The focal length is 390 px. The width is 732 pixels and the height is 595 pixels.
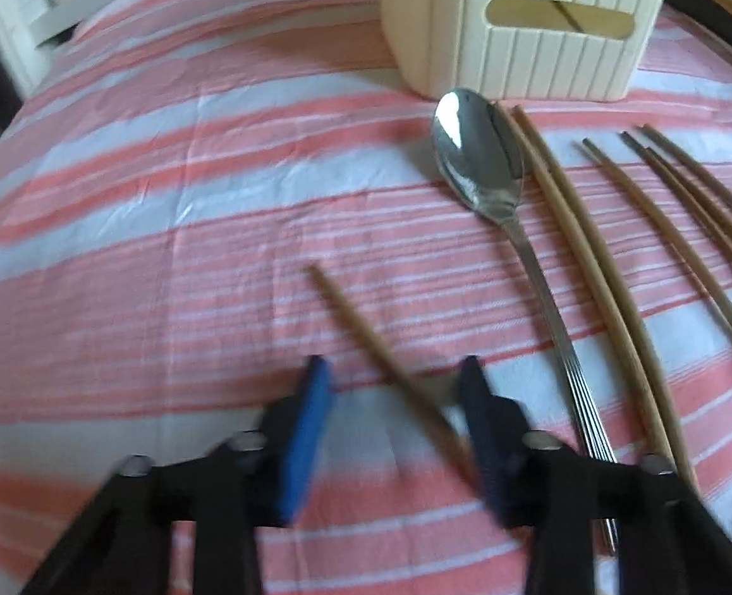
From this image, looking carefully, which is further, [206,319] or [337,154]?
[337,154]

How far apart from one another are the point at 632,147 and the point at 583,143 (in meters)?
0.035

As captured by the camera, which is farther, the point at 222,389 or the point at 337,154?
the point at 337,154

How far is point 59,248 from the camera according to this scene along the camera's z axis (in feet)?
0.530

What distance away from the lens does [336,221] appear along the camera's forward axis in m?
0.155

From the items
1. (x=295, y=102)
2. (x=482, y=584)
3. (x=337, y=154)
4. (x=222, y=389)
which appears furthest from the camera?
(x=295, y=102)

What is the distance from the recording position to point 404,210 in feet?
0.513

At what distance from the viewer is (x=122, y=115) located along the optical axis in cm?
21.2

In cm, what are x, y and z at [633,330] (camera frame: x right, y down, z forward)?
(10.0, 1.4, 12.2)

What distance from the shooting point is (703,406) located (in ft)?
0.345

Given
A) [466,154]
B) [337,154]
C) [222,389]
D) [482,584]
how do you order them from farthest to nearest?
1. [337,154]
2. [466,154]
3. [222,389]
4. [482,584]

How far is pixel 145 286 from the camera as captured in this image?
0.147 m

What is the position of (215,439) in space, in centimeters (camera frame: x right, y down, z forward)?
(-5.1, 4.8, 11.8)

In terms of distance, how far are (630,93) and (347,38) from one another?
0.205 meters

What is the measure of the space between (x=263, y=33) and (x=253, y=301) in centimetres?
23.6

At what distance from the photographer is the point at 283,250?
15.1 cm

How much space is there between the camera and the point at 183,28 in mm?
279

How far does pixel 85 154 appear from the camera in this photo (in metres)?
0.195

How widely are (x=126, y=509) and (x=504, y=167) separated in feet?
0.563

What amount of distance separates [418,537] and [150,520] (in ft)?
0.250

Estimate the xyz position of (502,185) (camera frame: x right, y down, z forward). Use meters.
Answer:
(0.057, -0.046, 0.151)

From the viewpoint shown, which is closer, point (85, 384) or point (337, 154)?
point (85, 384)

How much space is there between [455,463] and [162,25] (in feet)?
1.471
